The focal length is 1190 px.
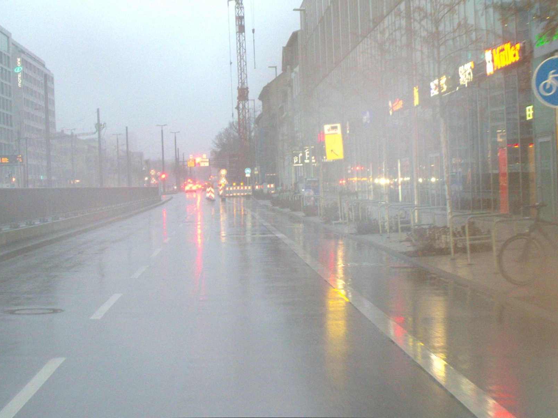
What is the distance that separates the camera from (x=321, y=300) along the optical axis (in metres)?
42.6

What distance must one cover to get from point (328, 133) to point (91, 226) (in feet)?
29.6

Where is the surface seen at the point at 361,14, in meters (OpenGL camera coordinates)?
(2.90, 6.81, -42.05)

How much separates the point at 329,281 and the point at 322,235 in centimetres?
165

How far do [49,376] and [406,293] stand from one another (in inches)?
1303

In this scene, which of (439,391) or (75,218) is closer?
(439,391)

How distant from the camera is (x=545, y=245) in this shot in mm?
16729

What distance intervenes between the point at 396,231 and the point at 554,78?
20.7 metres

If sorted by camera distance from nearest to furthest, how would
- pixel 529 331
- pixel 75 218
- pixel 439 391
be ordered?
pixel 439 391 → pixel 529 331 → pixel 75 218

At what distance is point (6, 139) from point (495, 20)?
53144 millimetres

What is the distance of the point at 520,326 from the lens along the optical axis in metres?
13.8

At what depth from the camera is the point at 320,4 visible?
138 feet

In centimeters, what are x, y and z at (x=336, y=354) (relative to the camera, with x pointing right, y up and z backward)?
(204, -514, -4247)

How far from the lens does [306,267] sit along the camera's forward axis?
140 feet

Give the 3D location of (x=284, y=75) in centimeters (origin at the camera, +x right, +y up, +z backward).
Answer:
(20, 471, -4239)

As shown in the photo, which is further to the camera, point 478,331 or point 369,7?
point 369,7

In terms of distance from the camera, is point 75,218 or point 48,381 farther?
point 75,218

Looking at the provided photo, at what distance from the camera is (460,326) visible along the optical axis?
45.8ft

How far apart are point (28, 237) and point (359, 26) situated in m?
17.2

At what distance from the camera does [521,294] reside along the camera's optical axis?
16.7 metres

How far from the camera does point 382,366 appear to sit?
42.2 m

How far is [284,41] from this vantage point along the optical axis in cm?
4222

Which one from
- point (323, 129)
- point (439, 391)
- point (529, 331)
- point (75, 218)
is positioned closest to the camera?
point (439, 391)
